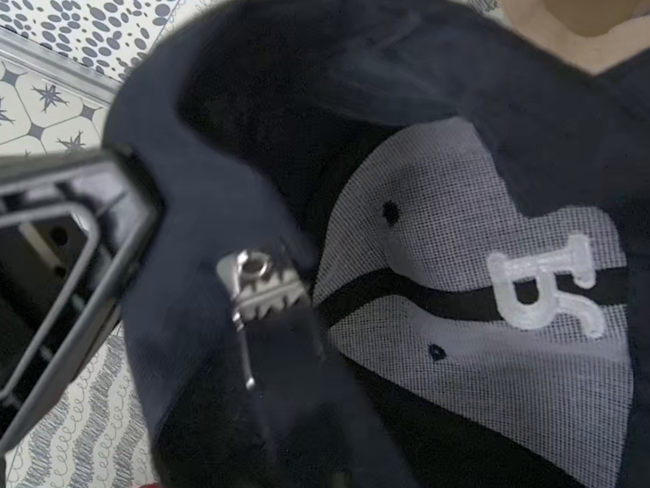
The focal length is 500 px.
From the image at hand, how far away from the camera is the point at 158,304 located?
0.346 ft

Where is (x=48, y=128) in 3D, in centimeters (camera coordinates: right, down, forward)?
(-41.5, -16.2, 70.5)

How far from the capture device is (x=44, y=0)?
59.6 cm

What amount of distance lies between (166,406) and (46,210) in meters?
0.046

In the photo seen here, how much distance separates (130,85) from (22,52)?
2.462 ft

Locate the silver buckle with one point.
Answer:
(261, 288)

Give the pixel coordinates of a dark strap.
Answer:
[289,394]

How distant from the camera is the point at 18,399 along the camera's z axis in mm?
114

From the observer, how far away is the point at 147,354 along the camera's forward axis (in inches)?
4.23

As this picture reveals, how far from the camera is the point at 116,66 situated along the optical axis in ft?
2.319

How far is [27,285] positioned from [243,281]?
2.68 inches

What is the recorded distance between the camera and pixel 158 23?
23.77 inches

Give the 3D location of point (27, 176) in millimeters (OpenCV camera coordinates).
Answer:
(-60, -13, 95)

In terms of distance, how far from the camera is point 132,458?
0.709 metres

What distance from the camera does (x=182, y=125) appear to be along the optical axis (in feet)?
0.294
